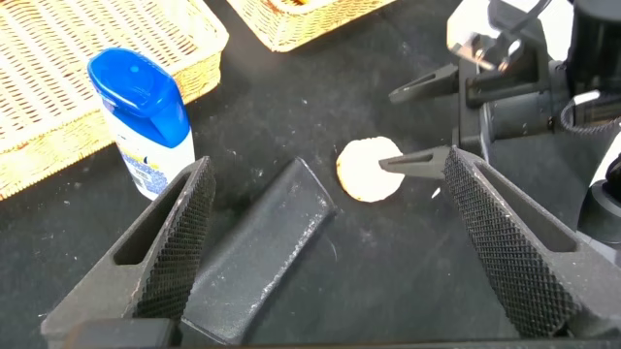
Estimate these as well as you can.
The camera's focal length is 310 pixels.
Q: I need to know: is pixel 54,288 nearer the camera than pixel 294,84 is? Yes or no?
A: Yes.
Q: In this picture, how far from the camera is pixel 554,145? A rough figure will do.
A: 53 centimetres.
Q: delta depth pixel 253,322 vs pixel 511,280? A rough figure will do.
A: 19 centimetres.
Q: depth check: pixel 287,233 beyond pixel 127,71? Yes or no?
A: Yes.
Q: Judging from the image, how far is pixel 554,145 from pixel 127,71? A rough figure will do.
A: 64 centimetres.
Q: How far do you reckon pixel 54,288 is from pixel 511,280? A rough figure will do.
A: 31 centimetres.
